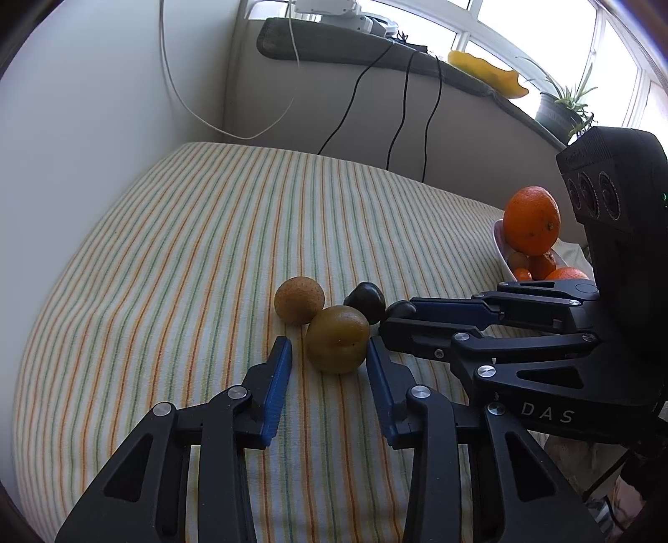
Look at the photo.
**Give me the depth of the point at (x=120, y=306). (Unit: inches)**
About 4.3 inches from the camera.

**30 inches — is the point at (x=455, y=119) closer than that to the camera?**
yes

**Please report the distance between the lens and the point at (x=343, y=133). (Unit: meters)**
It's 0.382 meters away.

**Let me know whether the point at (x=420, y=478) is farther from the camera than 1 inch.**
yes

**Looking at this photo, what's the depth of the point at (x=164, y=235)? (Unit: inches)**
About 6.0 inches.

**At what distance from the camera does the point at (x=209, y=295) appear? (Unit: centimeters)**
Depth: 13.2 centimeters.

